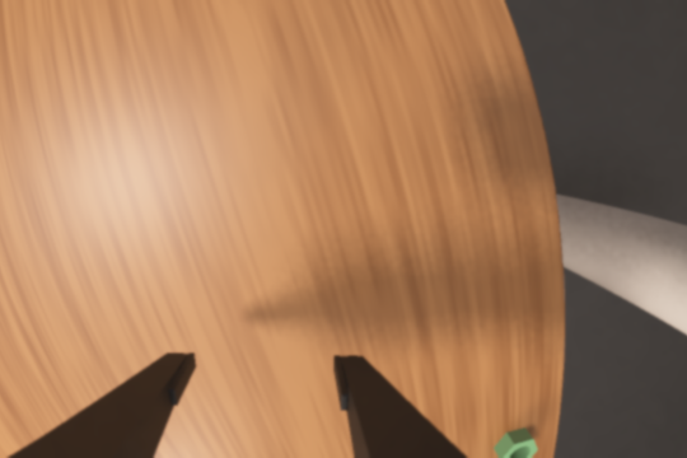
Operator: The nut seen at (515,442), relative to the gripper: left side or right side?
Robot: right
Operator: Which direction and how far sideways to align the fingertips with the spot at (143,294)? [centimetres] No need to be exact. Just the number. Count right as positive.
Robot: -5
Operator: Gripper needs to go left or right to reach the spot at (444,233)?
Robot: right
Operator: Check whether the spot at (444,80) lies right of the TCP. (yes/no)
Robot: Yes
